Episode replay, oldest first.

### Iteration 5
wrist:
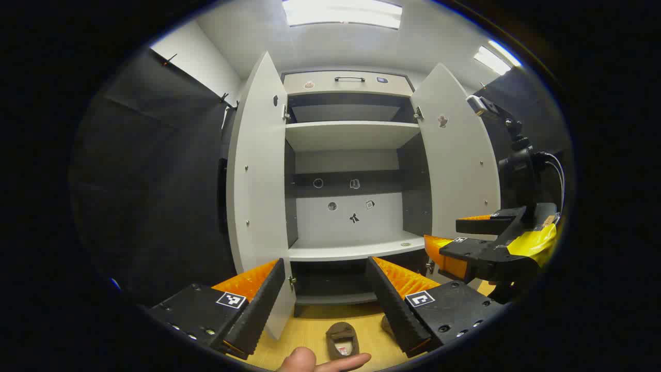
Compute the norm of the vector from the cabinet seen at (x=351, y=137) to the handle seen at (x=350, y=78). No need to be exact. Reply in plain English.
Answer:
The Euclidean distance from the cabinet seen at (x=351, y=137) to the handle seen at (x=350, y=78) measures 13 inches.

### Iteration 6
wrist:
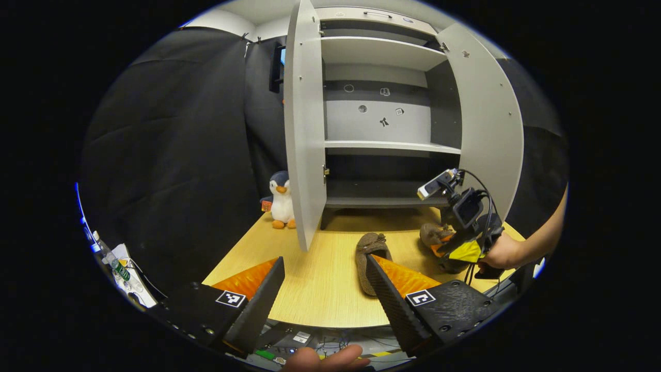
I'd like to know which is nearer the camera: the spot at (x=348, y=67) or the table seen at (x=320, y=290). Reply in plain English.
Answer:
In this photo, of the spot at (x=348, y=67) and the table seen at (x=320, y=290), the one closer to the camera is the table seen at (x=320, y=290).
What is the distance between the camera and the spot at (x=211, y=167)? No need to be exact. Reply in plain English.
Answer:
The distance from the camera to the spot at (x=211, y=167) comes out to 28 inches.
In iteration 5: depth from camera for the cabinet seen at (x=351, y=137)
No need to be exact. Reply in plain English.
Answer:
The cabinet seen at (x=351, y=137) lies at roughly 24 inches from the camera.
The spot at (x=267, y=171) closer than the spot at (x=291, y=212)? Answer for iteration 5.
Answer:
yes

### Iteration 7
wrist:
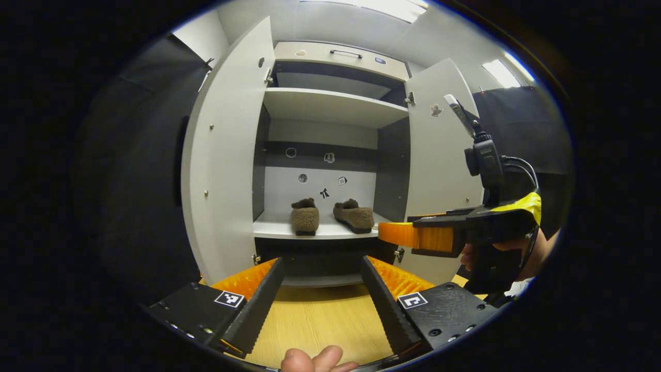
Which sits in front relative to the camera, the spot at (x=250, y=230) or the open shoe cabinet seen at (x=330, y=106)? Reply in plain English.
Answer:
Of the open shoe cabinet seen at (x=330, y=106) and the spot at (x=250, y=230), the one nearer the lens is the spot at (x=250, y=230).
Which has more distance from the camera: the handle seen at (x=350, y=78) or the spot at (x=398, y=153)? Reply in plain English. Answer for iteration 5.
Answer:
Of the spot at (x=398, y=153) and the handle seen at (x=350, y=78), the camera is farther from the spot at (x=398, y=153).
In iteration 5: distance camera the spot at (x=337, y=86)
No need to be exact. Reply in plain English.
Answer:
As far as I can tell, the spot at (x=337, y=86) is 22 inches from the camera.

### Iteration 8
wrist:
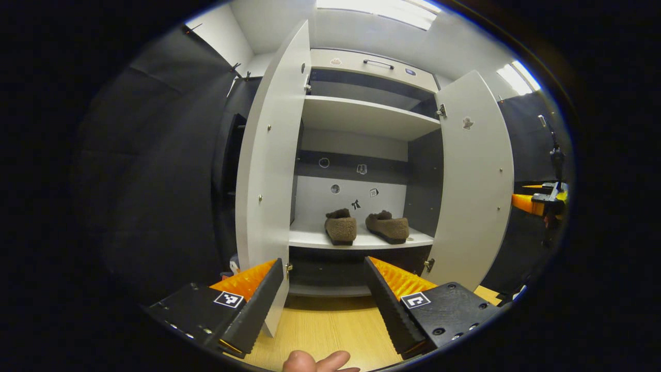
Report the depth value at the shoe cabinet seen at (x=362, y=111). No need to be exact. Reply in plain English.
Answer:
The shoe cabinet seen at (x=362, y=111) sits 18 inches from the camera.
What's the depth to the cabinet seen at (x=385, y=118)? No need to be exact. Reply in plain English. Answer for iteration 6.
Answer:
The camera depth at the cabinet seen at (x=385, y=118) is 26 inches.
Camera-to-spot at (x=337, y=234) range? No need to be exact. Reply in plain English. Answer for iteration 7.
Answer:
From where the picture was taken, the spot at (x=337, y=234) is about 18 inches away.
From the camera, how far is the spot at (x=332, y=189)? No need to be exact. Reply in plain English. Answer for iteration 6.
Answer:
The distance from the camera to the spot at (x=332, y=189) is 23 inches.
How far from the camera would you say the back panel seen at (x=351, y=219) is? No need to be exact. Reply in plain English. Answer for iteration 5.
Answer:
The back panel seen at (x=351, y=219) has a depth from the camera of 28 inches.
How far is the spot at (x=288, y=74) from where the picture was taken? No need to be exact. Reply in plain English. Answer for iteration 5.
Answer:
The spot at (x=288, y=74) is at a depth of 22 inches.
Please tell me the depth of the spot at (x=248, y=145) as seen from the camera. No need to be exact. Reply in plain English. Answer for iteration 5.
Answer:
The distance from the camera to the spot at (x=248, y=145) is 10 inches.
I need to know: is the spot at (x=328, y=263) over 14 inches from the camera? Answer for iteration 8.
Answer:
yes
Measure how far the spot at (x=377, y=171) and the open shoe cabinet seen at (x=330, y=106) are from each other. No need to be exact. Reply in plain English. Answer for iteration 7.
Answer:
The open shoe cabinet seen at (x=330, y=106) lies at a distance from the spot at (x=377, y=171) of about 15 inches.
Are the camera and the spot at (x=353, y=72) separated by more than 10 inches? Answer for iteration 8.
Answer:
yes
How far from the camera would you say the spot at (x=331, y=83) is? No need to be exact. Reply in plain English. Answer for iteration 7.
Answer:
The z-distance from the camera to the spot at (x=331, y=83) is 23 inches.
